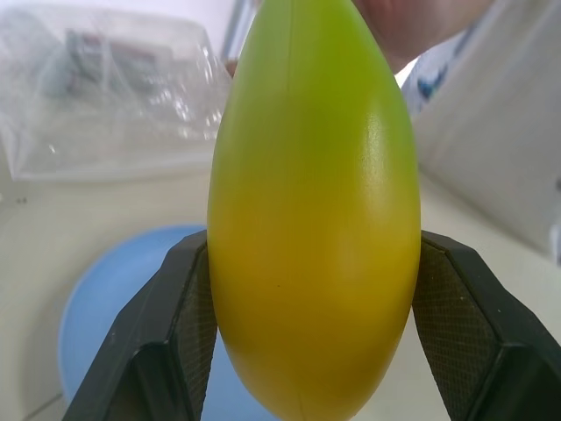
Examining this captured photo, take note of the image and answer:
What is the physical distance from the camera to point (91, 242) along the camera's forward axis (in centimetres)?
26.9

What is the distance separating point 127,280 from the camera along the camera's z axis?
0.821 ft

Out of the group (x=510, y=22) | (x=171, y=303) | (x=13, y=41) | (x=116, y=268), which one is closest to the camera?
(x=171, y=303)

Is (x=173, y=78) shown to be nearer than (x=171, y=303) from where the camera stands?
No

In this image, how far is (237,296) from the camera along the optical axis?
0.072 m

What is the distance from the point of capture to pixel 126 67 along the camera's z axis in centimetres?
40.7

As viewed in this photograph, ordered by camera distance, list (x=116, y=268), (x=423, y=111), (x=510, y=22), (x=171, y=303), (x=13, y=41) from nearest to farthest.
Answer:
1. (x=171, y=303)
2. (x=116, y=268)
3. (x=13, y=41)
4. (x=510, y=22)
5. (x=423, y=111)

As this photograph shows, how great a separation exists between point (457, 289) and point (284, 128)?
4.7 centimetres

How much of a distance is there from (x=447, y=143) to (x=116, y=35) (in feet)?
1.841

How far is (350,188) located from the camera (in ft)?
0.215

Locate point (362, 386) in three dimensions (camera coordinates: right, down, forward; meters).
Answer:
(0.018, 0.039, 0.077)

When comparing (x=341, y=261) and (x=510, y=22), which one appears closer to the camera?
(x=341, y=261)

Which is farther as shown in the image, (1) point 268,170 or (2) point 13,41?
(2) point 13,41

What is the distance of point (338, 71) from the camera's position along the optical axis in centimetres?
6.7

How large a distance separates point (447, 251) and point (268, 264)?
0.130ft

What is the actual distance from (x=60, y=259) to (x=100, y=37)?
0.310 m

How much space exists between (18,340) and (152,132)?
241mm

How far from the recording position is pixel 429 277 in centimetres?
8.0

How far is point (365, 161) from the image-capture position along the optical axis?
6.6 centimetres

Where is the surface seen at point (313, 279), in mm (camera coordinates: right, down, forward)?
(6, 13, 66)

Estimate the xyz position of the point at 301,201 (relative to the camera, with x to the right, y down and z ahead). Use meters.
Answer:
(0.004, -0.002, 0.066)

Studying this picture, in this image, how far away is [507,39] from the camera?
509 mm

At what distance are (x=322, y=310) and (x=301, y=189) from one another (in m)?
0.024
